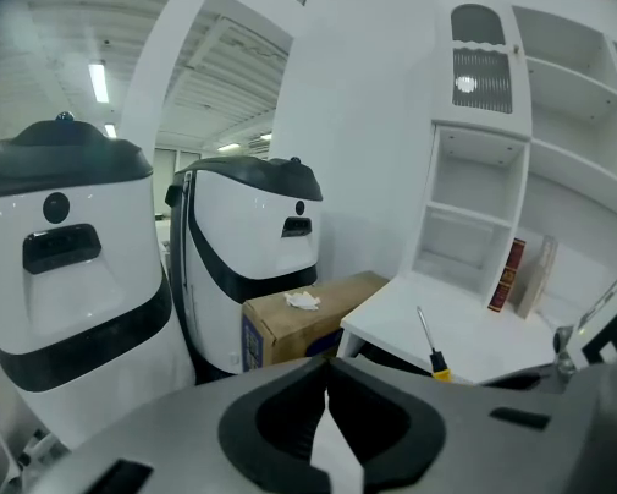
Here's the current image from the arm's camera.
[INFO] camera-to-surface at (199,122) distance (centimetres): 368.0
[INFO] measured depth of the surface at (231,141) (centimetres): 449.1
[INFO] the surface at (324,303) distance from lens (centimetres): 50.1
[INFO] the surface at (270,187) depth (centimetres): 58.5
